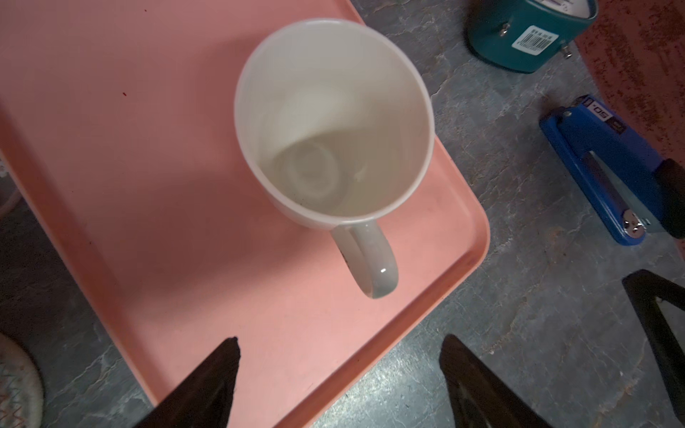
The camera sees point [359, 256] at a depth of 11 cm.
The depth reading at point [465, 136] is 23 cm.
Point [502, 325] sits 21 cm from the camera.
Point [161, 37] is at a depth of 19 cm.
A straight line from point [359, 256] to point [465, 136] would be 19 cm long.
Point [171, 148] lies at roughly 18 cm from the camera.
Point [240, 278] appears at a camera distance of 18 cm.
